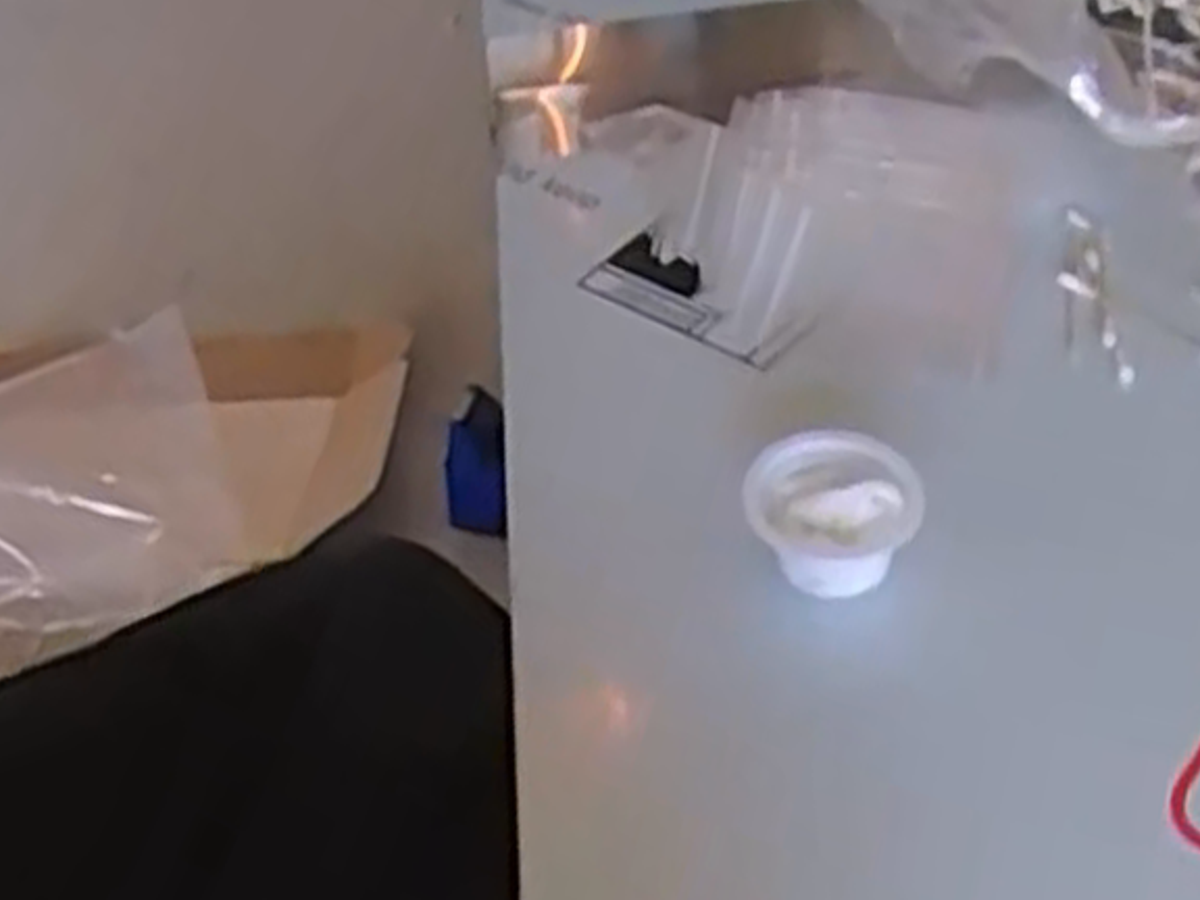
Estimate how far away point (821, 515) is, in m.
0.487
